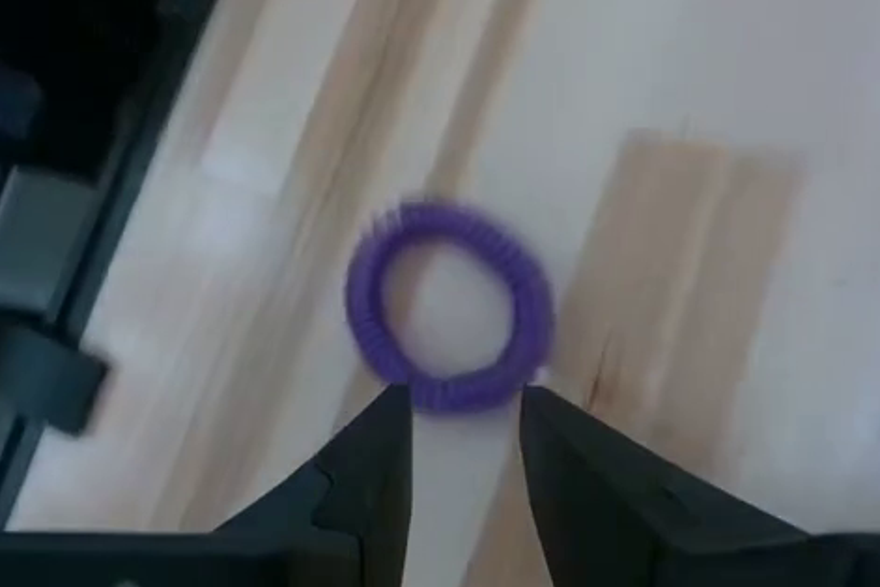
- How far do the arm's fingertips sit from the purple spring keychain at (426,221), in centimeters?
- It's 5.6 centimeters.
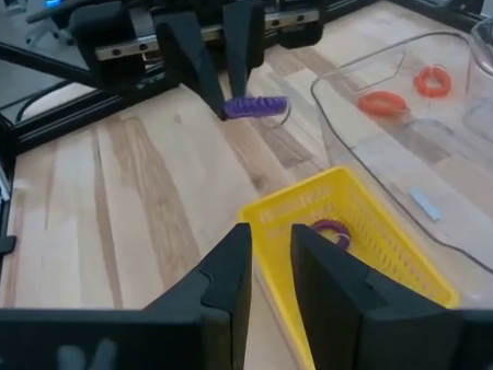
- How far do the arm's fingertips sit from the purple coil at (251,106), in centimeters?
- It's 10.9 centimeters.
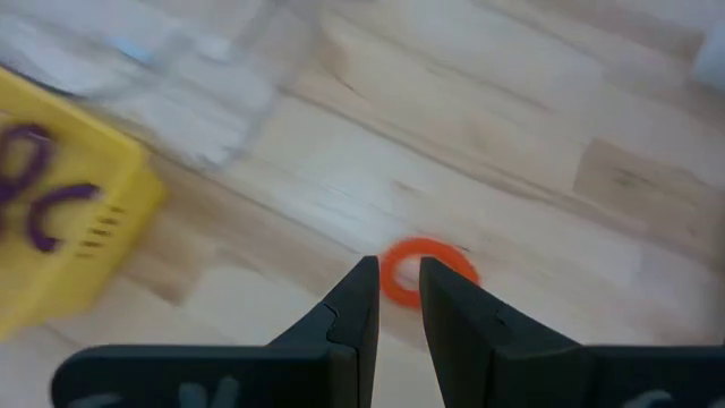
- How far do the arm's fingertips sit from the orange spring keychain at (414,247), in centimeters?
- It's 11.9 centimeters.
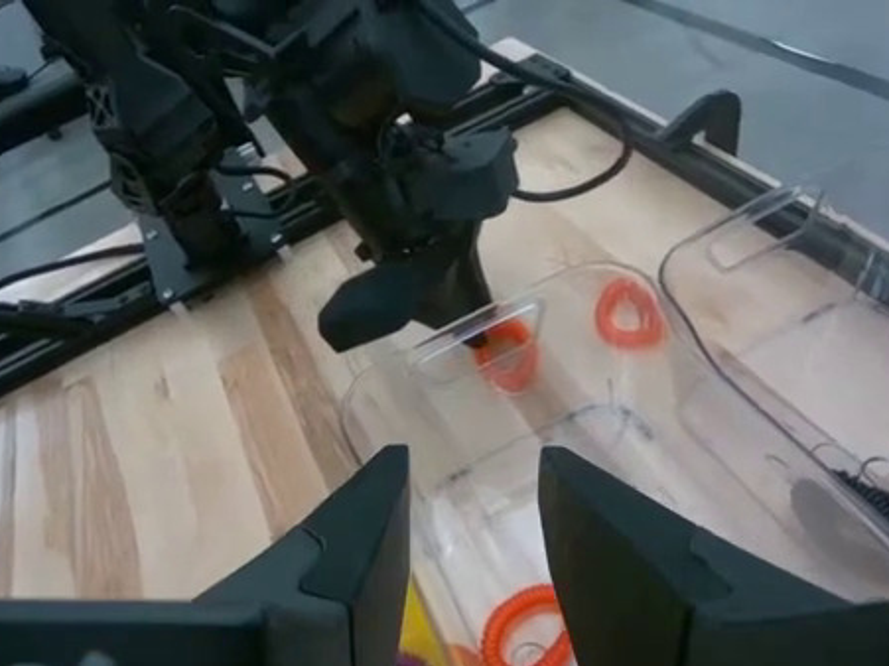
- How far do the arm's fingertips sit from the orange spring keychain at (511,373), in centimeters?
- It's 32.8 centimeters.
